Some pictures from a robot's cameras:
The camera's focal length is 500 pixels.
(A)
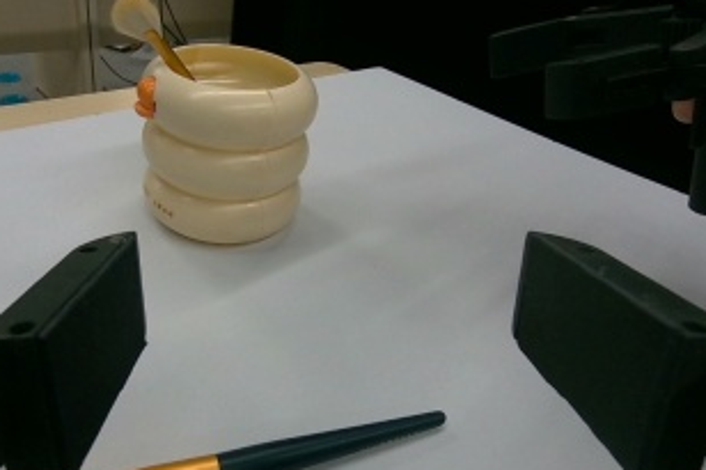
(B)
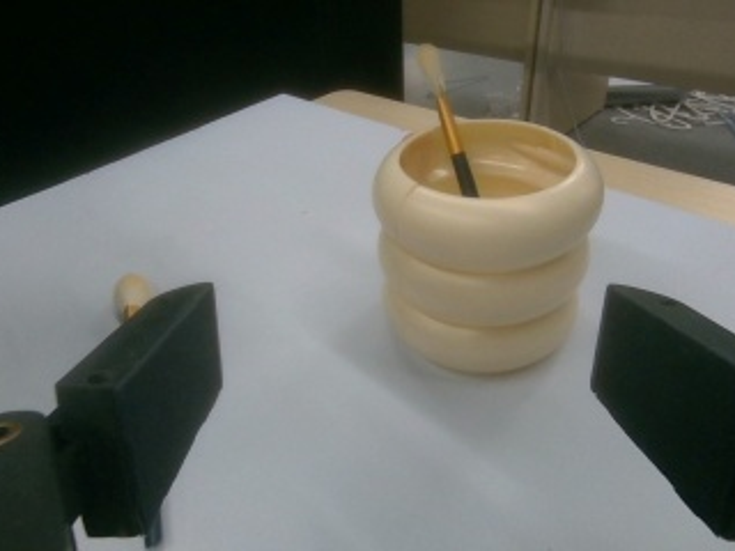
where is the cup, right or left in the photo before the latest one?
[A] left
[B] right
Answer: [A] left
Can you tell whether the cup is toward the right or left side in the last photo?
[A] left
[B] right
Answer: [B] right
